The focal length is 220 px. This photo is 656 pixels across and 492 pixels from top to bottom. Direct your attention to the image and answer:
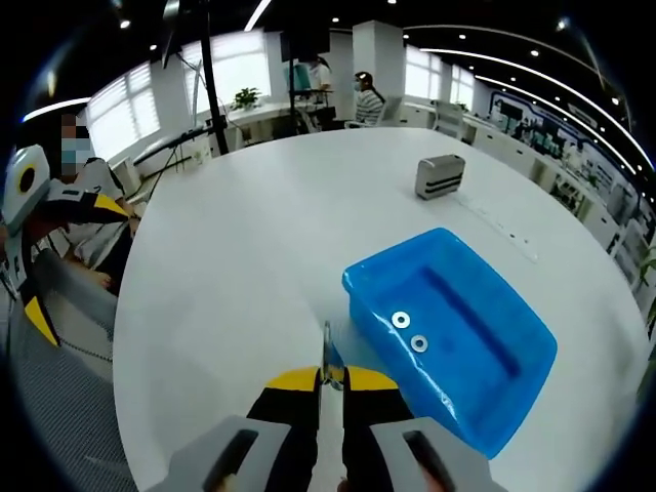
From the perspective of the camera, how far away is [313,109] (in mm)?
1679

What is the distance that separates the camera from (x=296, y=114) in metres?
1.69

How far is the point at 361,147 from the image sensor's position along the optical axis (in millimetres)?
523

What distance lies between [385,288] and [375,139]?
57.1cm

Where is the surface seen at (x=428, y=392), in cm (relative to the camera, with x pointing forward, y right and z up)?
(9.8, 5.6, -7.4)

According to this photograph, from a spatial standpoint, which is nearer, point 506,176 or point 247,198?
point 247,198

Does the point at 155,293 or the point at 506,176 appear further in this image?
the point at 506,176

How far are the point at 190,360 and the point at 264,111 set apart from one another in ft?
6.99

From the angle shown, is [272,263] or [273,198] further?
[273,198]

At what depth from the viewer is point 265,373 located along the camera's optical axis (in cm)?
14.9

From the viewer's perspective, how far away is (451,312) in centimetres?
17.9

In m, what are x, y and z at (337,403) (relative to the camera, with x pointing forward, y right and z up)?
(0.134, 0.005, -0.102)

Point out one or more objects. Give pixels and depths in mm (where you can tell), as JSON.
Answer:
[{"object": "small grey block", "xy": [440, 176], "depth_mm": 296}, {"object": "table", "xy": [226, 268], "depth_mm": 227}, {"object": "tweezers", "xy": [327, 343]}, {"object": "container", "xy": [451, 328], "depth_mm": 167}]

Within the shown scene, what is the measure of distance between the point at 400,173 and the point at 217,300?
0.39 meters

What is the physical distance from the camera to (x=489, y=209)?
1.031ft

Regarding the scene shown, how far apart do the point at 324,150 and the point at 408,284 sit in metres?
0.44

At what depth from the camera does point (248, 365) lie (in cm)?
15.3

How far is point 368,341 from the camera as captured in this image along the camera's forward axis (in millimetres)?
166
